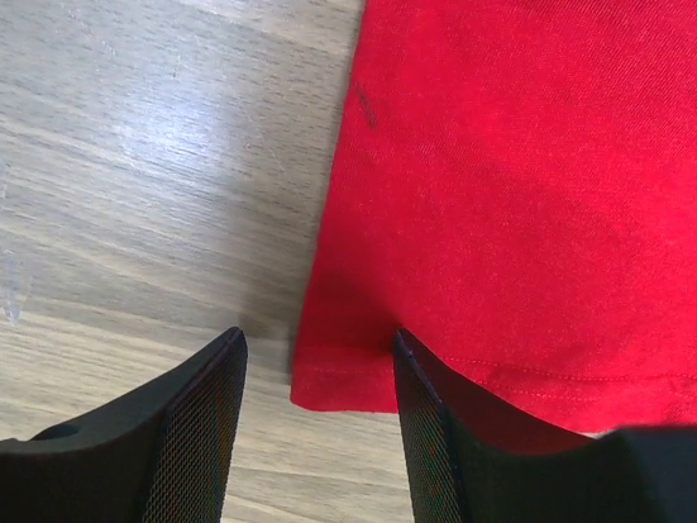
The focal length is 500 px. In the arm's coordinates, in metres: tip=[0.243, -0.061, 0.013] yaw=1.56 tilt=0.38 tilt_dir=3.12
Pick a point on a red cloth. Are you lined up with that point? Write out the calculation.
Red cloth: at (531, 208)
Where the gripper would land: (316, 337)
Error right in the image ≈ 0.058 m
Error up in the image ≈ 0.042 m
Image right, in the arm's axes = (cos(yaw), sin(yaw)) = (cos(1.56), sin(1.56)) = (0.011, 1.000)
Image up, in the arm's axes = (-sin(yaw), cos(yaw)) = (-1.000, 0.011)
Move = error right × image right + error up × image up = 0.058 × (0.011, 1.000) + 0.042 × (-1.000, 0.011) = (-0.041, 0.058) m
Target = tip + move = (0.243, -0.061) + (-0.041, 0.058) = (0.202, -0.003) m
Length of the move = √((-0.041)² + 0.058²) = 0.071 m
Lined up (within 0.02 m)? 0.071 ≥ 0.02, so no
